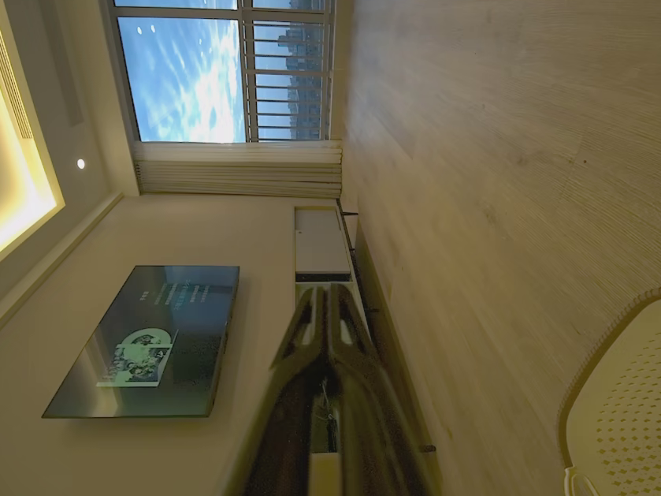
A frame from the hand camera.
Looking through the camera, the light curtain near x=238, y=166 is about 4.1 m away.
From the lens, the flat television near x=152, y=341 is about 2.2 m away.
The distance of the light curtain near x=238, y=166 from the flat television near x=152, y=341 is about 2.4 m.
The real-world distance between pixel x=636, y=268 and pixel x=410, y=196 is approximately 1.2 m.
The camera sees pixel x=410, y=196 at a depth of 1.7 m.
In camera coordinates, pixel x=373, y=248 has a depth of 2.6 m.
